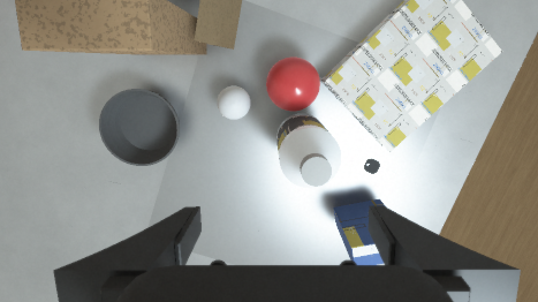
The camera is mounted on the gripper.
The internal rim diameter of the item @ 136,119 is 9.3 centimeters.
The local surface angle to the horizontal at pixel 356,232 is 90°.
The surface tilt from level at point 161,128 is 0°.
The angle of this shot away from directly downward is 16°.
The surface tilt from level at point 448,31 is 0°.
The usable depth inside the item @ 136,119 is 3.3 centimeters.
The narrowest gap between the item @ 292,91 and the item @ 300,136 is 1.0 centimeters.
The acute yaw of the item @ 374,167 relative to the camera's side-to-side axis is 22°.
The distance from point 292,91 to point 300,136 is 6.0 centimeters.
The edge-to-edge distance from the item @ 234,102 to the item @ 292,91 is 2.5 centimeters.
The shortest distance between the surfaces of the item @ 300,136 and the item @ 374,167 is 6.4 centimeters.
